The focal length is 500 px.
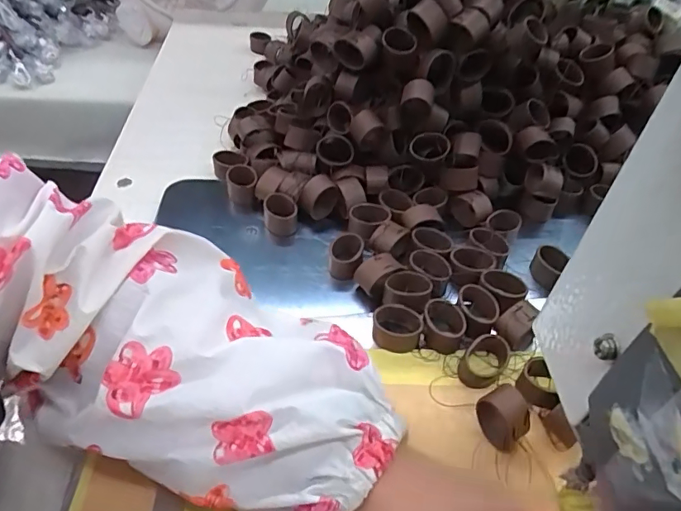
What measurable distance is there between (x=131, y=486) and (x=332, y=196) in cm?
23.9

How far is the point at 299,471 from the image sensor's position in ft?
0.69

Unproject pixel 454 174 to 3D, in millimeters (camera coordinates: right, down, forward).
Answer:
(93, -66, 403)

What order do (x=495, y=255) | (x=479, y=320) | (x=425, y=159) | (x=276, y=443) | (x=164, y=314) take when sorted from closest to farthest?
(x=276, y=443) → (x=164, y=314) → (x=479, y=320) → (x=495, y=255) → (x=425, y=159)

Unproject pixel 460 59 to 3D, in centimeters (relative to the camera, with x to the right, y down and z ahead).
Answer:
(9.7, -15.7, 39.9)

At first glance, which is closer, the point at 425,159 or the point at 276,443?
the point at 276,443

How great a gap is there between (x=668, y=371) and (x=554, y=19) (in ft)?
1.32

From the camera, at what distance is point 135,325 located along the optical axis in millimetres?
227

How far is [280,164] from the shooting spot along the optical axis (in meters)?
0.43

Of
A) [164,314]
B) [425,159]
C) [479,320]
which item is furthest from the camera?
[425,159]

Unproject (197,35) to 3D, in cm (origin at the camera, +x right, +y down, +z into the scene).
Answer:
(-19.4, -29.7, 67.4)

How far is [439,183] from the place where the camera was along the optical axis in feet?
1.35

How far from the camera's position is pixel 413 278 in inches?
13.29

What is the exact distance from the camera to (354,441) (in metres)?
0.21

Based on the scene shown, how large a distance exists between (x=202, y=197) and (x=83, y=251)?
185 mm

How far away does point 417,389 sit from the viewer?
0.30 m

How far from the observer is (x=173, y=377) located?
0.22m

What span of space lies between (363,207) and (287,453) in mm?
218

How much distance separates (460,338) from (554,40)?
306 millimetres

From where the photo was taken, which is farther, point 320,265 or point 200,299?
point 320,265

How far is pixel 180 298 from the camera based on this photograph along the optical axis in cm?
24.2

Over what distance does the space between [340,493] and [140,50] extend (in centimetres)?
73.0

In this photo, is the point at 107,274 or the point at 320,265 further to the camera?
the point at 320,265
